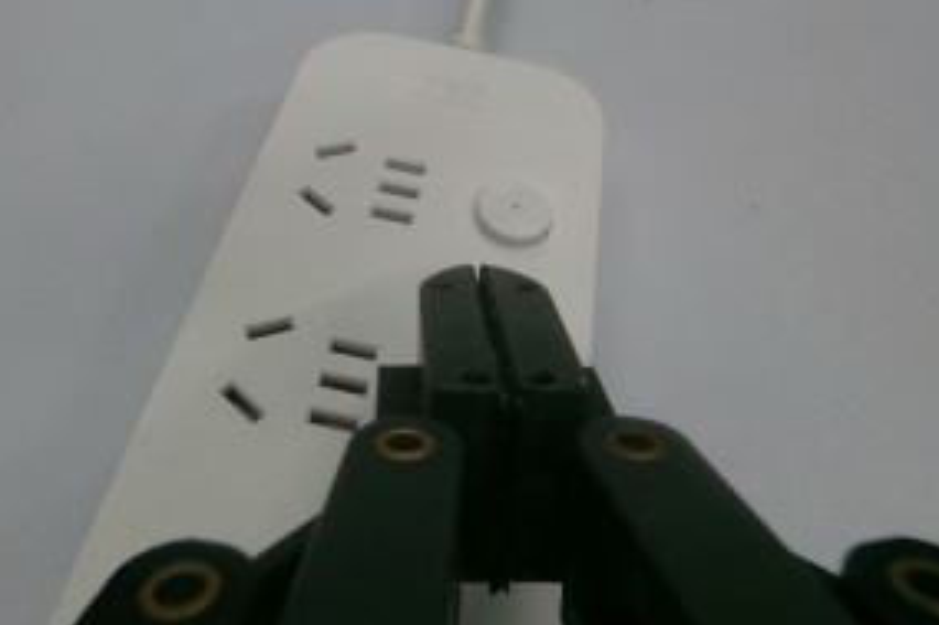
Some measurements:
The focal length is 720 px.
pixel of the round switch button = <514, 209>
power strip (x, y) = <365, 289>
